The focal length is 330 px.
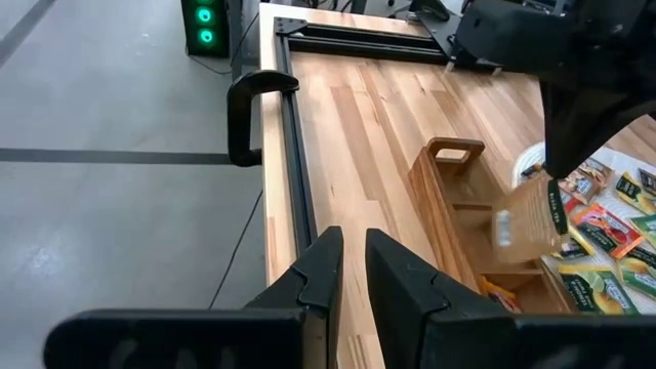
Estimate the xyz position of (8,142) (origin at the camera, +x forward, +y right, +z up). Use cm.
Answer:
(136.2, -133.4, 18.4)

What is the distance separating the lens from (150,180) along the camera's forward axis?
136.1cm

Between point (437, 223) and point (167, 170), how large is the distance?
134.1 centimetres

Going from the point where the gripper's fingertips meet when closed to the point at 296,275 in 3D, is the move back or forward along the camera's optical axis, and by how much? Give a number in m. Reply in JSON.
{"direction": "back", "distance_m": 0.038}

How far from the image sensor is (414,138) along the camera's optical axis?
48.1 cm

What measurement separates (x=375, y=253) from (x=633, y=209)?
1.814ft

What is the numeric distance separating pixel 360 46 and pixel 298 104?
202 mm

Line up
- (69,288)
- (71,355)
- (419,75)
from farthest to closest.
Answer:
(69,288)
(419,75)
(71,355)

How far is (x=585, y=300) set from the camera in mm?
343

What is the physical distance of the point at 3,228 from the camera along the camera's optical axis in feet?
3.697

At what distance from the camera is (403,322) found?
0.072m

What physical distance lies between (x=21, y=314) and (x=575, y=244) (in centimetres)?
136.8

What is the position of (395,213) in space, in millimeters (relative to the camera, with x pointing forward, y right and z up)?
(383, 75, -30)

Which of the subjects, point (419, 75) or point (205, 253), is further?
point (205, 253)

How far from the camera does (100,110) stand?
1.583 meters

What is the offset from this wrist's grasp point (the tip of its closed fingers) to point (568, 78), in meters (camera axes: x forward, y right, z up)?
(0.089, 0.134, 0.085)

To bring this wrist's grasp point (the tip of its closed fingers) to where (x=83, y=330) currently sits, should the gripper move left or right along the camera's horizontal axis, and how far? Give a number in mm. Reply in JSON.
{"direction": "left", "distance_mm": 36}

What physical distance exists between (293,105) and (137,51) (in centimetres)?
197.5

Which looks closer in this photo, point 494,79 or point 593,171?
point 593,171

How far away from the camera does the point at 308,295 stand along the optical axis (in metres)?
0.062

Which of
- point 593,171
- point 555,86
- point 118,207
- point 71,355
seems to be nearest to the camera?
point 71,355

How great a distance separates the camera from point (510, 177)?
46.1 centimetres

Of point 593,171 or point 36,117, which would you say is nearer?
point 593,171

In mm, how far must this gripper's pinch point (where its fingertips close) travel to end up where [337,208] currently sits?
265

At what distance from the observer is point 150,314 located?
3.4cm

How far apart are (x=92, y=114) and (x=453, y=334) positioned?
1.923 meters

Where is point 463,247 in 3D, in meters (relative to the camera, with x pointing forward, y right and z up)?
(0.309, 0.125, -0.056)
